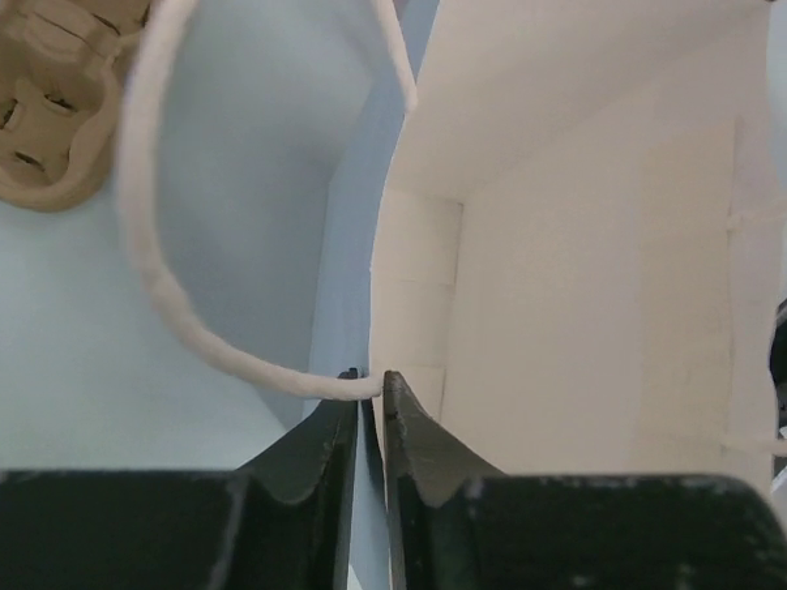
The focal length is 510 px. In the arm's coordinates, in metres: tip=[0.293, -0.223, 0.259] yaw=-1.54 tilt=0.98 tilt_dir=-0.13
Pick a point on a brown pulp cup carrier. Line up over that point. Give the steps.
Brown pulp cup carrier: at (39, 65)
Going straight down, the gripper lands at: (299, 364)
Gap right in the picture ≈ -0.164 m
Gap up in the picture ≈ 0.188 m
Picture right, in the arm's axes = (cos(yaw), sin(yaw)) = (cos(-1.54), sin(-1.54)) = (0.031, -1.000)
Picture up, in the arm's axes = (-sin(yaw), cos(yaw)) = (1.000, 0.031)
Move = gap right * picture right + gap up * picture up = -0.164 * (0.031, -1.000) + 0.188 * (1.000, 0.031) = (0.183, 0.170) m
Target = tip + move = (0.293, -0.223) + (0.183, 0.170) = (0.476, -0.053) m
Length of the move = sqrt(0.183^2 + 0.170^2) = 0.250 m
Lined up before the move (within 0.02 m)? 0.250 >= 0.02, so no
